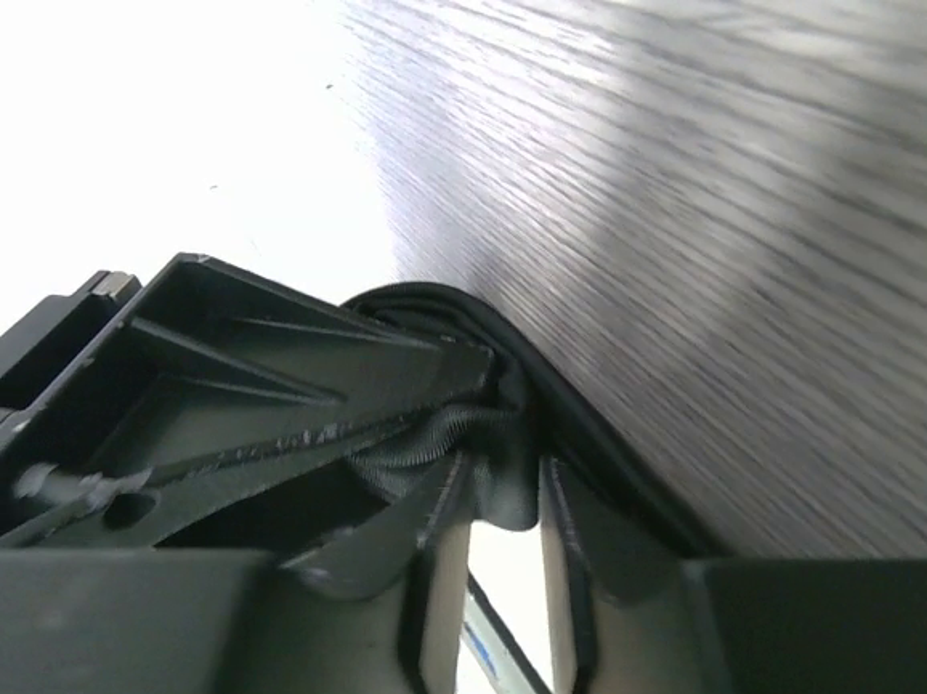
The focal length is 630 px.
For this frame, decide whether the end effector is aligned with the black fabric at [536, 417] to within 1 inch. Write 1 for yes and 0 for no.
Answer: 1
